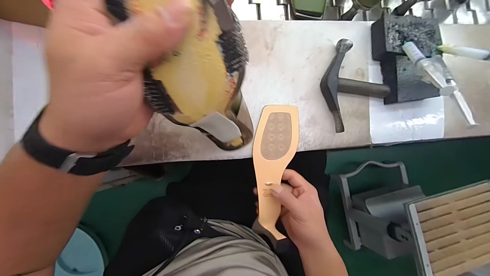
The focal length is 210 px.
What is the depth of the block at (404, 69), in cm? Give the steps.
Edge pixels: (405, 15), (405, 102)
Physical size ≈ 17.1 cm
Size in pixels = 102 - 15 = 87 px
Depth = focal length * physical size / size in pixels = 210 * 17.1 / 87 = 41.3 cm
